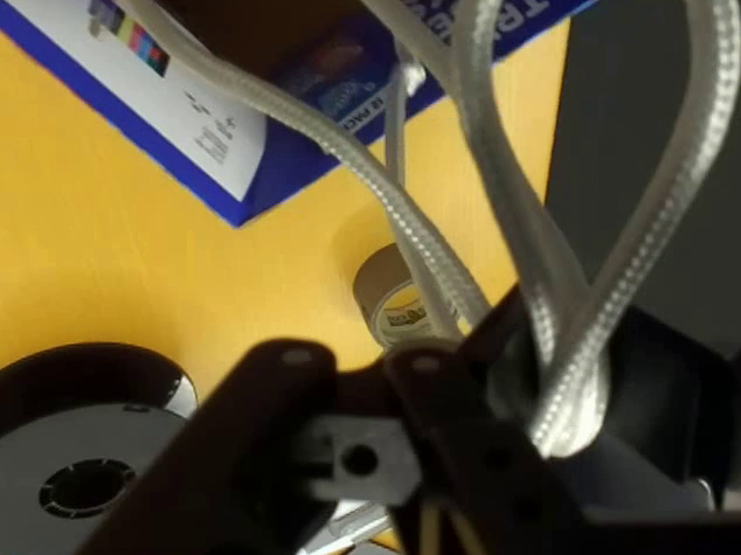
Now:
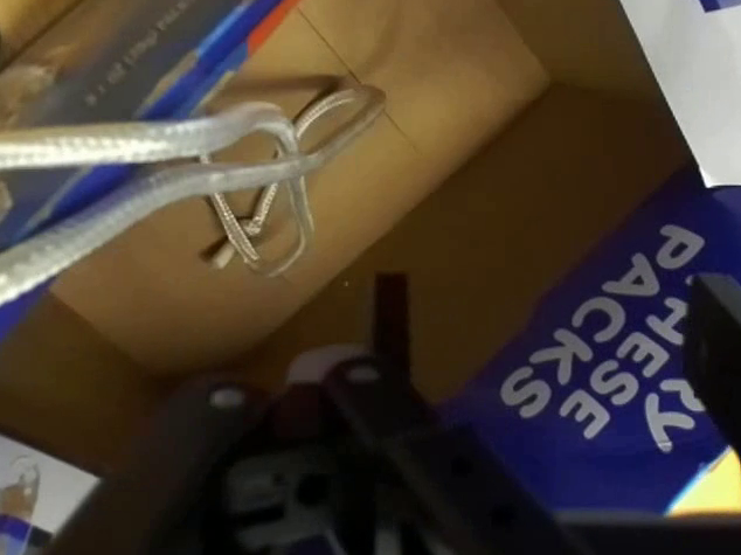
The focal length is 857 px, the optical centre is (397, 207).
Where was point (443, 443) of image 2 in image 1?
on the gripper
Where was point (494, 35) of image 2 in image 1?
out of view
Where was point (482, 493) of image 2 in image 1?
on the gripper
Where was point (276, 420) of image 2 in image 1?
on the gripper
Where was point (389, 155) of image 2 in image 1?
out of view
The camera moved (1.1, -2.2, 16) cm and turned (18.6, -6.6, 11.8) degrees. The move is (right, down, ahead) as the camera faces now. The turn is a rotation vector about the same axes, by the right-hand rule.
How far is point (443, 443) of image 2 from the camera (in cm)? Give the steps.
Same point in image 1: it moves with the camera, so can't triangulate
Depth ~ 10.0 cm
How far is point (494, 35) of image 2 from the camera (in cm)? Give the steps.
Same point in image 1: out of view, so can't triangulate
Depth ~ 41.1 cm
